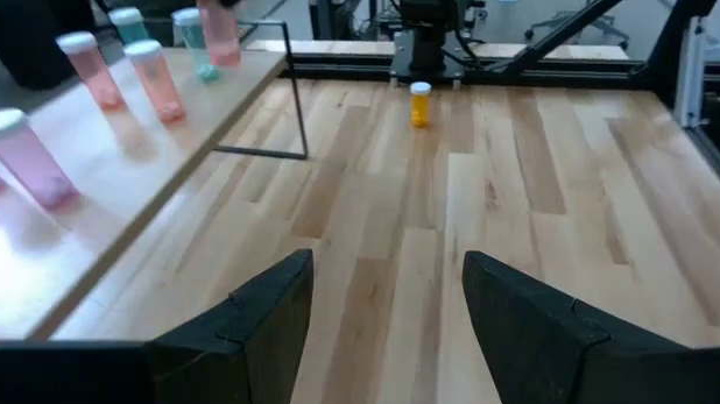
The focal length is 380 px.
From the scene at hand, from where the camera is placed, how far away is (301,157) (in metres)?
0.520

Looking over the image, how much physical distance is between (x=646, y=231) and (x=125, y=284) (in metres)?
0.541

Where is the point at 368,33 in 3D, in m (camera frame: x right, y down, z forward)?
(0.058, -1.123, 2.504)

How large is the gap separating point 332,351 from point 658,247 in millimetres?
336

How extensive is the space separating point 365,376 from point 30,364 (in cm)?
29.8

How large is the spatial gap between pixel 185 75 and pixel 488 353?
15.83 inches

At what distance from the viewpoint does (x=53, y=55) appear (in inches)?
103.24

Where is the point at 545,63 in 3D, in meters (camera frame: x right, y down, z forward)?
(0.318, -0.237, 0.641)

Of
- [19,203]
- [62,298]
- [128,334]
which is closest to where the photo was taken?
[62,298]

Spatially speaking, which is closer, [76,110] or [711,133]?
[76,110]

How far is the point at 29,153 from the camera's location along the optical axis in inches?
9.03

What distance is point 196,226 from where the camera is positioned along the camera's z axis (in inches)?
17.19

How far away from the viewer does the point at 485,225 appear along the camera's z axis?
1.342 feet

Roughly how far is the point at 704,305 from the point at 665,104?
1.222 ft

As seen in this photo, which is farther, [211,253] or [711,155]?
[711,155]

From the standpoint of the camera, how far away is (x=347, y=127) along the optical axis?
0.568 metres

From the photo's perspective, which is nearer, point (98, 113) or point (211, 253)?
point (98, 113)

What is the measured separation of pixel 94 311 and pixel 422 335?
12.30 inches

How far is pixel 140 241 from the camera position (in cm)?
42.5

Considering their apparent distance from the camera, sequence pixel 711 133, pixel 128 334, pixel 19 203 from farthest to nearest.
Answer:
pixel 711 133 > pixel 128 334 > pixel 19 203

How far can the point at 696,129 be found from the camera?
0.506 metres

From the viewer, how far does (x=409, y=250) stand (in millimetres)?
391

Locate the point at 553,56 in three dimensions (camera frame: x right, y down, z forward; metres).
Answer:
(0.355, -0.266, 0.684)
